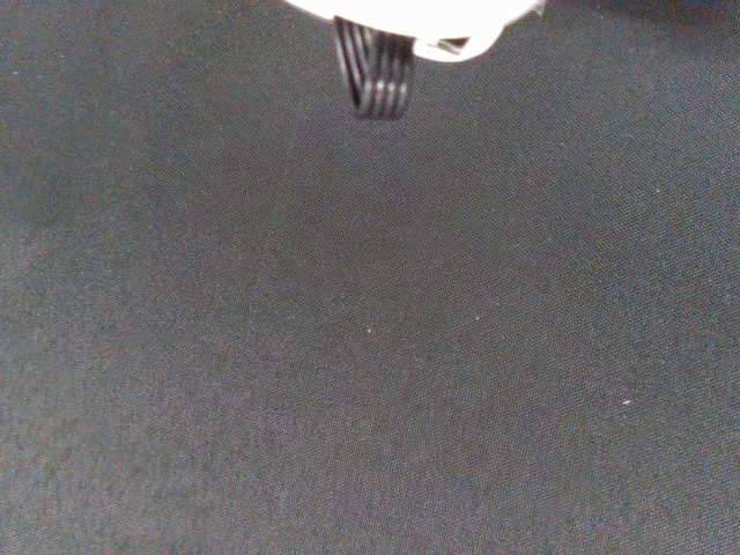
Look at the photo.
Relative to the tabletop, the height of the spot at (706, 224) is 0.0 centimeters.
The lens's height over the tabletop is 19.5 centimeters.
